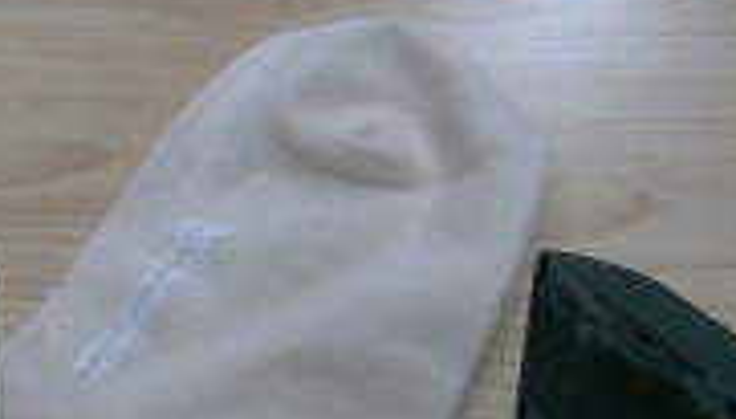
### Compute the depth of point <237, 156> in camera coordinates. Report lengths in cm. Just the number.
20.0

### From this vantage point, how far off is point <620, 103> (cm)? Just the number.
21.3

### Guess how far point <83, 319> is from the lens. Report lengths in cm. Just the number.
17.2

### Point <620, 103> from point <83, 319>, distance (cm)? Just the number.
12.7

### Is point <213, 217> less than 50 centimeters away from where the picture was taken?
yep

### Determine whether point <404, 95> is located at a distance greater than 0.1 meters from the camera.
yep

